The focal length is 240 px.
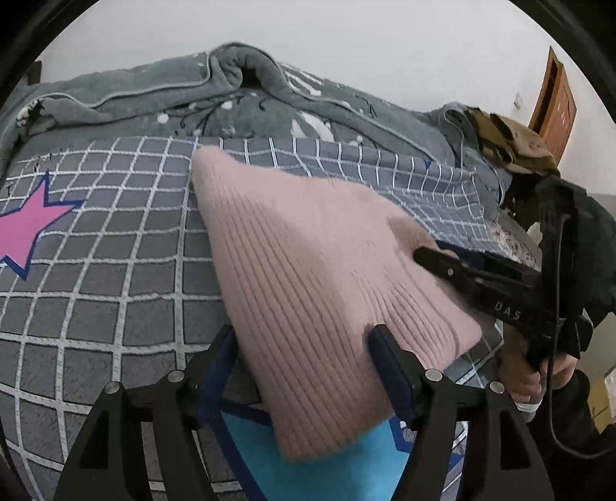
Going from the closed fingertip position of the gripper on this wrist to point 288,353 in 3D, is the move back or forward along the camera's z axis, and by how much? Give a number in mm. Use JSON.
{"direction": "back", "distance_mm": 31}

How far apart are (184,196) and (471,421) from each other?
293 millimetres

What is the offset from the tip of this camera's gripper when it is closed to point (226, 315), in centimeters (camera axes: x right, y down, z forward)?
(-4.9, -0.5, 1.1)

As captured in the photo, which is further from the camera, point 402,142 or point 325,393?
point 402,142

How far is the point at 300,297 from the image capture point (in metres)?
0.11

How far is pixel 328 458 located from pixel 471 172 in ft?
2.27

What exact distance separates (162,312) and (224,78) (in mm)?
394

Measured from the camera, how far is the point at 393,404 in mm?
77

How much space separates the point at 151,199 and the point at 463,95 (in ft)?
3.92

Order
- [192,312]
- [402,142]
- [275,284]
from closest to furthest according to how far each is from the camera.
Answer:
[275,284] < [192,312] < [402,142]

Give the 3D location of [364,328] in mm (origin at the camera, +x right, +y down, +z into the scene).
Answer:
(30, 30, 114)

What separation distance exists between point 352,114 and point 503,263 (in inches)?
15.60

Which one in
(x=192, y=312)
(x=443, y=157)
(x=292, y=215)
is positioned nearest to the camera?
(x=192, y=312)

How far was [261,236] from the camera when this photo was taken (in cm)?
13.1

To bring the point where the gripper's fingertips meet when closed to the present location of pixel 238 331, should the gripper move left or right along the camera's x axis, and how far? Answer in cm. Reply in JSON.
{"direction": "left", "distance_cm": 3.1}

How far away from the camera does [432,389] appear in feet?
0.21

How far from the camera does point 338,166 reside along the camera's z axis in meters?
0.40

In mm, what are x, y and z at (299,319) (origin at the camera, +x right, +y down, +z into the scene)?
(-2, 23, 107)

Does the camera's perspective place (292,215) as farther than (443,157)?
No

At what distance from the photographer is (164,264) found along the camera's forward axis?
15.7cm

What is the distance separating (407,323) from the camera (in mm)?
124

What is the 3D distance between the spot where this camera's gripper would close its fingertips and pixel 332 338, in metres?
0.03

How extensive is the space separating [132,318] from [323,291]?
118mm

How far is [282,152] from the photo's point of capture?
1.158ft

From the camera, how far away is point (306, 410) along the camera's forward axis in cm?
8.7

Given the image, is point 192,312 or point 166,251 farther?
point 166,251

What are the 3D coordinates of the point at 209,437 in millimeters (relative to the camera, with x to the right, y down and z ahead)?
(-46, 82, 87)
